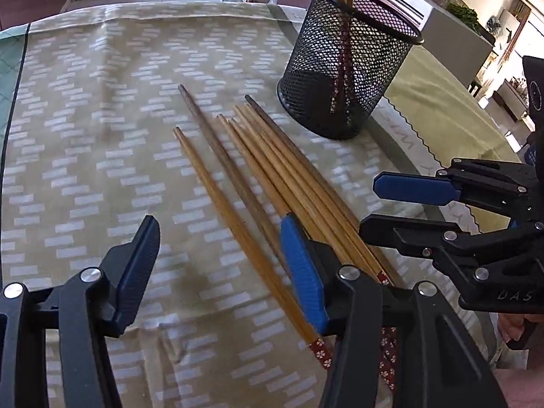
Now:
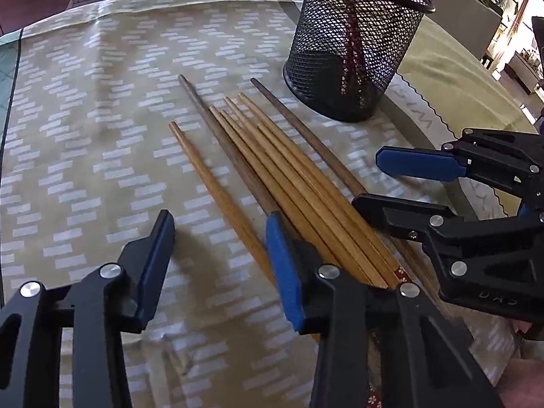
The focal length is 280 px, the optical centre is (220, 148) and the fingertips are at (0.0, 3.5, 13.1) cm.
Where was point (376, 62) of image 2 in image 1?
[365, 86]
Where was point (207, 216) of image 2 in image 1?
[203, 217]
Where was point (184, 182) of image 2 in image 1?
[182, 184]
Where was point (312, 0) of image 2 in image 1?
[310, 23]
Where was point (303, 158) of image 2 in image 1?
[301, 169]
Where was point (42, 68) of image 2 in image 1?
[47, 65]
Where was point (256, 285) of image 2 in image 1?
[246, 282]
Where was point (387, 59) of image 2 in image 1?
[376, 83]
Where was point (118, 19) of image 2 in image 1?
[124, 25]
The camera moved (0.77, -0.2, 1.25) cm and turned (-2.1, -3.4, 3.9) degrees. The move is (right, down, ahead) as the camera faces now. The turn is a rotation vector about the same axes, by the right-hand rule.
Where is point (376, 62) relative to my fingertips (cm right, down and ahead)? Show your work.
In image 1: (365, 86)
Lens distortion: too large to triangulate
Depth by eye: about 14.5 cm
Right of the camera: about 9.5 cm
Down from the camera: about -5.2 cm
From the fingertips = (right, down, depth) - fingertips = (9.5, -5.2, 14.5) - (0.0, 3.5, 13.1) = (9.5, -8.7, 1.4) cm
Between the fingers? no
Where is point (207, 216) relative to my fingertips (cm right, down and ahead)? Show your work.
In image 1: (203, 217)
Lens distortion: small
With the camera's turn undone = (203, 217) rotated by (2.1, 3.4, -3.9) degrees = (224, 207)
Shift in x = 224 - 207 = 17 px
Pixels from centre = 224 - 220 = 4 px
Depth = (focal length * move right - pixels from centre * move ahead) / shift = (280 * 0.77 - 4 * 1.25) / 17 = (215.6 - 5) / 17 = 210.6 / 17 = 12.4 cm
Right of the camera = (x - centre x) * depth / focal length = (207 - 220) * 12.4 / 280 = -0.6 cm
Down from the camera = (y - centre y) * depth / focal length = (216 - 148) * 12.4 / 280 = 3.0 cm
From the fingertips = (right, down, depth) - fingertips = (-0.6, 3.0, 12.4) - (0.0, 3.5, 13.1) = (-0.6, -0.5, -0.7) cm
Between the fingers? yes
